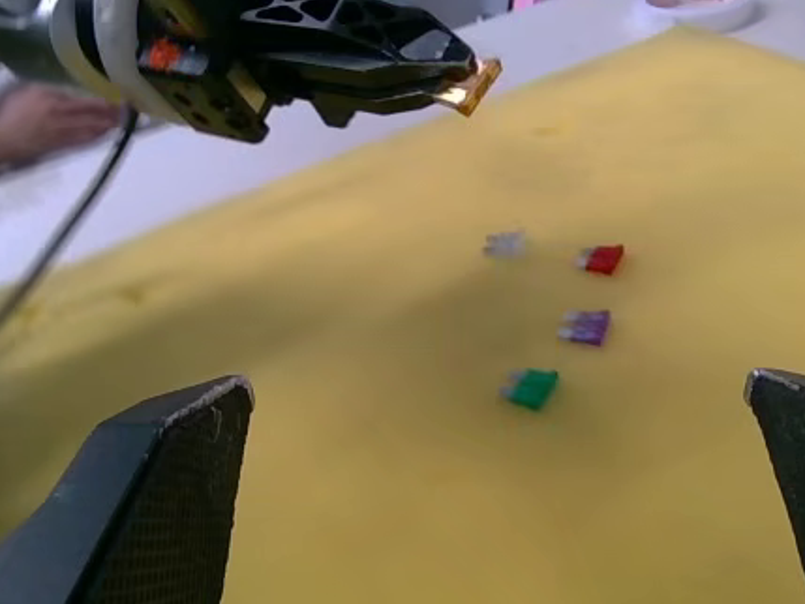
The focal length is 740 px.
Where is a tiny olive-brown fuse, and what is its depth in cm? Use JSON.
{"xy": [481, 77], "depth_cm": 21.6}
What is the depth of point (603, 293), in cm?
31.9
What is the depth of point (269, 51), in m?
0.229
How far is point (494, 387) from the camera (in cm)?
28.0
